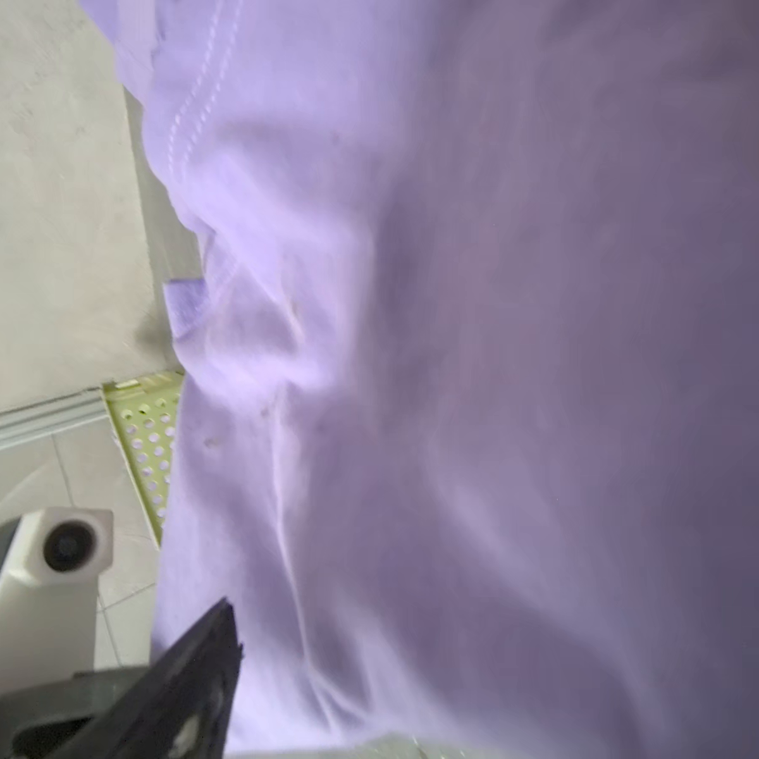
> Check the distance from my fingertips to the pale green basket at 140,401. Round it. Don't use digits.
seventeen inches
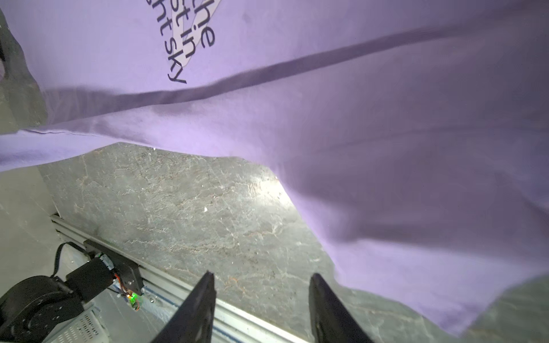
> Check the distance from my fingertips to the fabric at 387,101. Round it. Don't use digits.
five inches
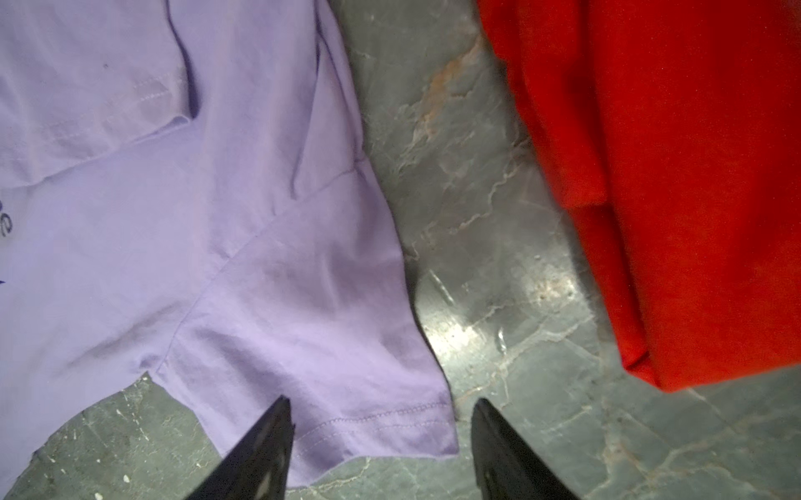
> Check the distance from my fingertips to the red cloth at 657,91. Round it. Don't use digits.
four inches
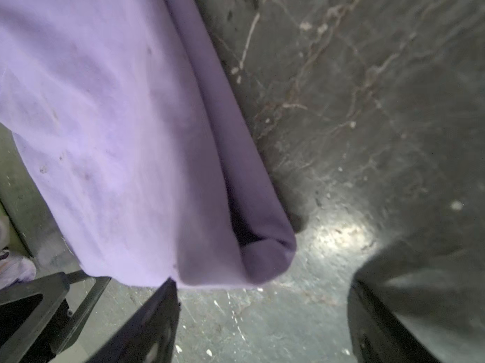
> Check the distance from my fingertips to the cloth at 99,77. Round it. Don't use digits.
five inches
